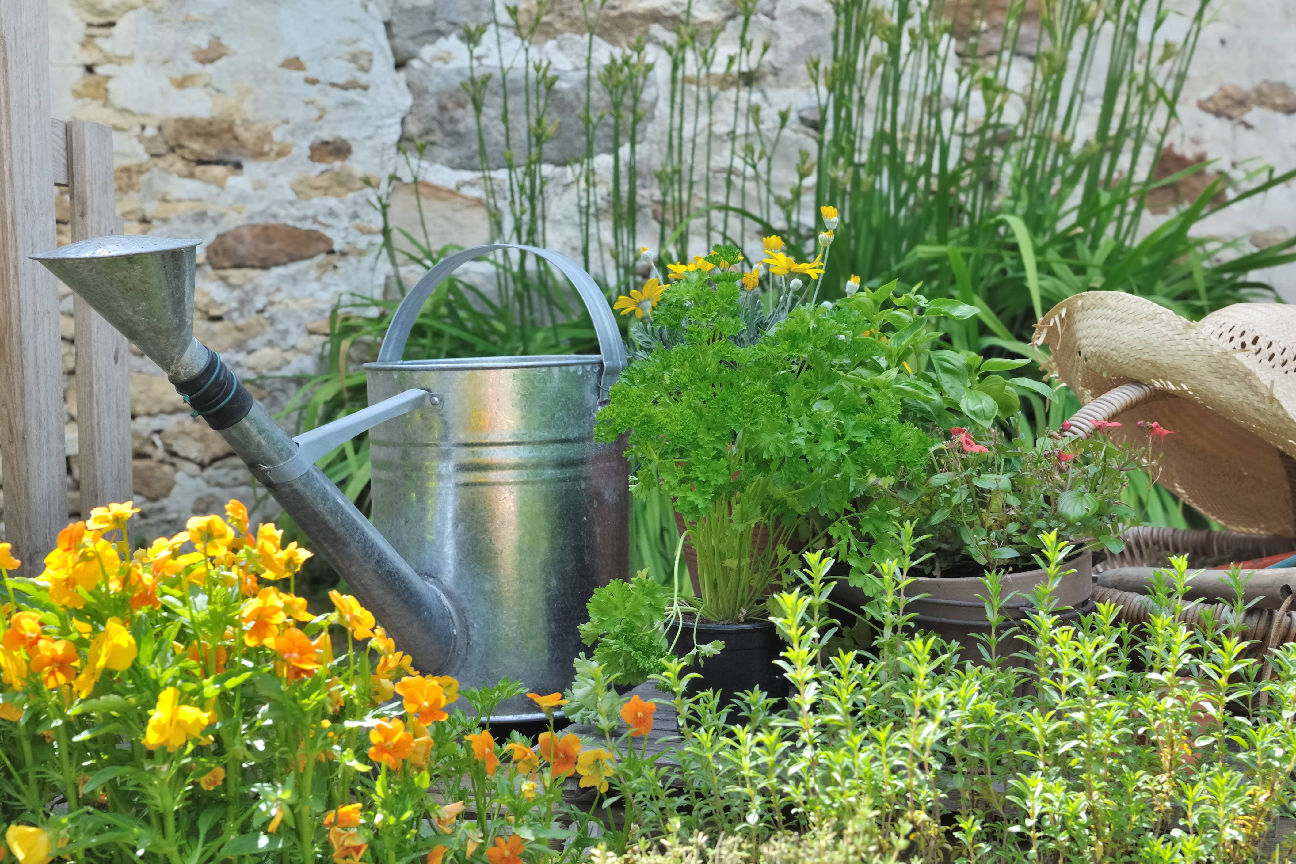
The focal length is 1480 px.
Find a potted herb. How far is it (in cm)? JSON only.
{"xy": [756, 447], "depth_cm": 108.8}
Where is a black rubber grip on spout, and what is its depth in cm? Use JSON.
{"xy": [215, 394], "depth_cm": 102.9}
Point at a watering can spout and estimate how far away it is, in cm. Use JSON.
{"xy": [258, 439], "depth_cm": 107.1}
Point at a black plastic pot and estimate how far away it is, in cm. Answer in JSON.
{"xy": [734, 657], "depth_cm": 109.9}
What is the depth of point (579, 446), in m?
1.330
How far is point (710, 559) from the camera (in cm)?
113.9
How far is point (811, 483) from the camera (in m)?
1.074
